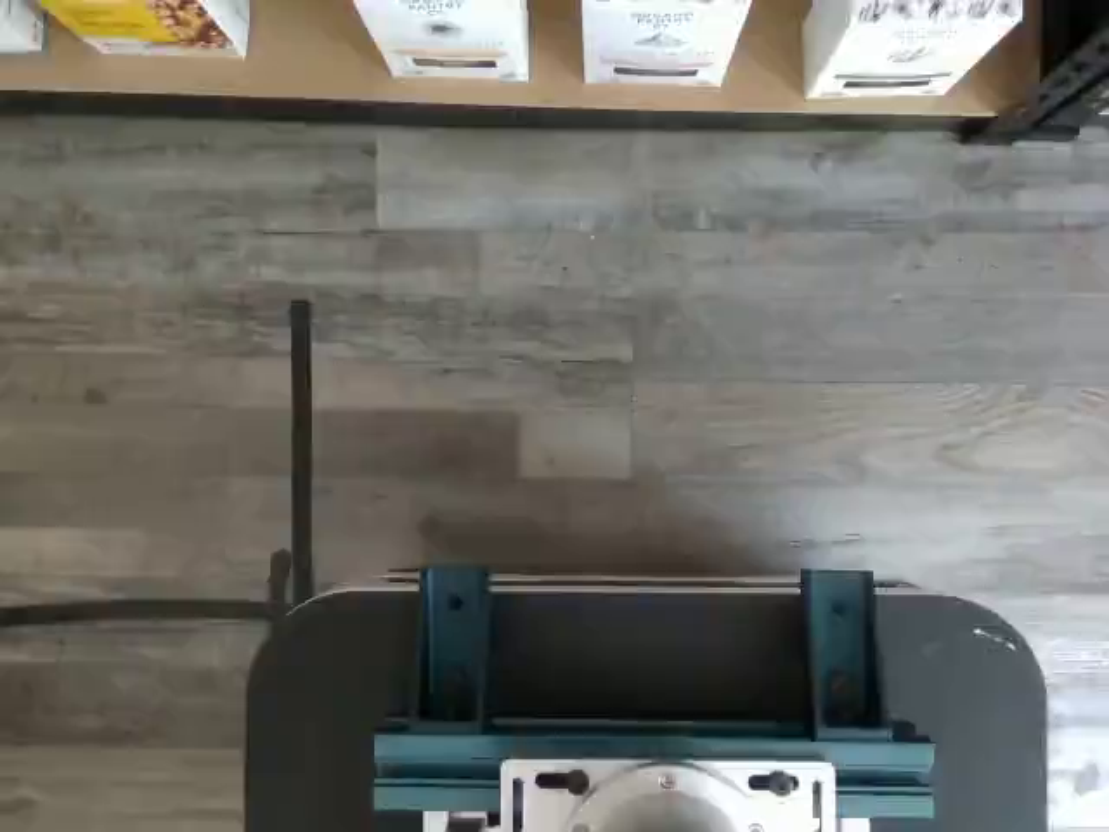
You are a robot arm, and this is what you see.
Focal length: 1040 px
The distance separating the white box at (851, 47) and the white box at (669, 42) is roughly 13.6 cm.
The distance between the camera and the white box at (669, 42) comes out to 81.0 cm.
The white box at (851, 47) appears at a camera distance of 78.5 cm.
